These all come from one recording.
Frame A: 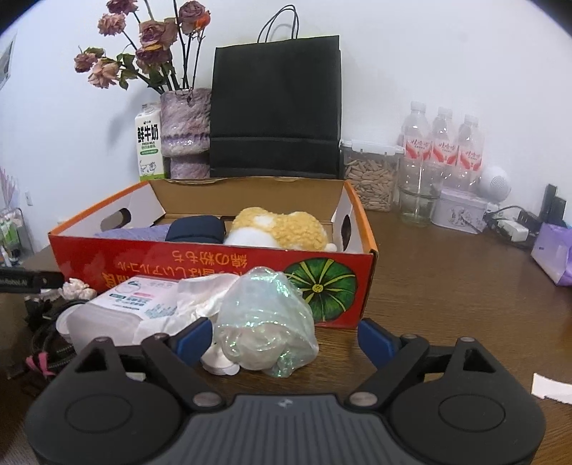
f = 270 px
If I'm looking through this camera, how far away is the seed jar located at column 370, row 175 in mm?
446 mm.
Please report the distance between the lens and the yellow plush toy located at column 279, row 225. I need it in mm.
259 mm.
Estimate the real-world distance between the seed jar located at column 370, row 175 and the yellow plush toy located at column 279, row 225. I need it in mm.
272 mm.
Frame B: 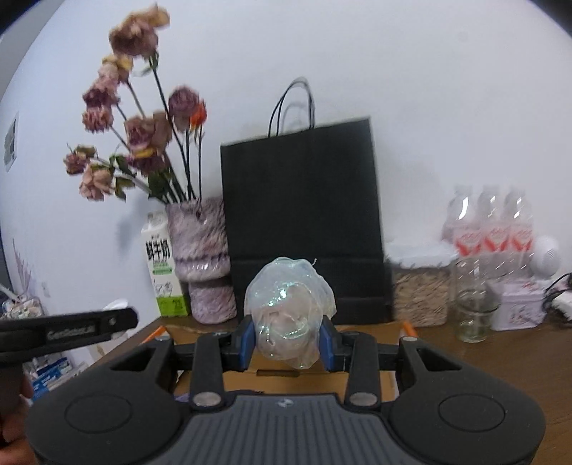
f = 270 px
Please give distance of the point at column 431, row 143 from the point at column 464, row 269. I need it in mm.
230 mm.
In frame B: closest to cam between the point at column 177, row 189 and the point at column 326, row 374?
The point at column 326, row 374.
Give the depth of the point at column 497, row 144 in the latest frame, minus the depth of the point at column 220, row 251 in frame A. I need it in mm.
168 mm.
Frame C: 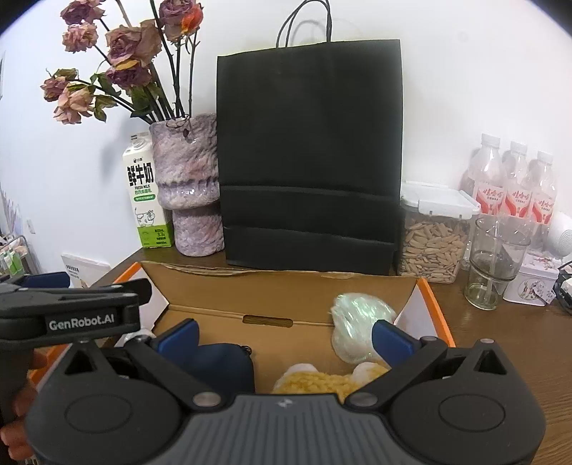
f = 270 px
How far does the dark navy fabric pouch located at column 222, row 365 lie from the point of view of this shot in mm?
210 mm.
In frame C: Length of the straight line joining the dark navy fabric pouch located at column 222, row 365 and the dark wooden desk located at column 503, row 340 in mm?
323 mm.
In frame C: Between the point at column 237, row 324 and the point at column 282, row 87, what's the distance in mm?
301 mm.
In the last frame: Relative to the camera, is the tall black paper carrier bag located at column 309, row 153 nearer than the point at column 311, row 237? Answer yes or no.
Yes.
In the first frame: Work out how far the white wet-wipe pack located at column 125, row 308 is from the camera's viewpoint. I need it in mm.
142 mm.
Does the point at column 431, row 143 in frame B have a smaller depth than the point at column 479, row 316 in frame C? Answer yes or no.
No.
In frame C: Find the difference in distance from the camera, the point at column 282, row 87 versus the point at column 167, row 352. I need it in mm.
195 mm.
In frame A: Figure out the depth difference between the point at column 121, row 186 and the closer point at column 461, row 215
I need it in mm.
330 mm.
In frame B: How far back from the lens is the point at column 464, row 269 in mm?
346 mm.
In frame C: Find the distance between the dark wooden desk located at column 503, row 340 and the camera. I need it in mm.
235 mm.
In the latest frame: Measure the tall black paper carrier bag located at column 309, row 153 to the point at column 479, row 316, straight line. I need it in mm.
312 mm.
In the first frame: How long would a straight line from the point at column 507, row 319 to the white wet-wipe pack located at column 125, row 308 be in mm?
341 mm.
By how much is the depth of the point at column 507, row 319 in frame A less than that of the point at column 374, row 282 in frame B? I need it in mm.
178 mm.
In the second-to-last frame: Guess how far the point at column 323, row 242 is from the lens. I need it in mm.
395 mm.
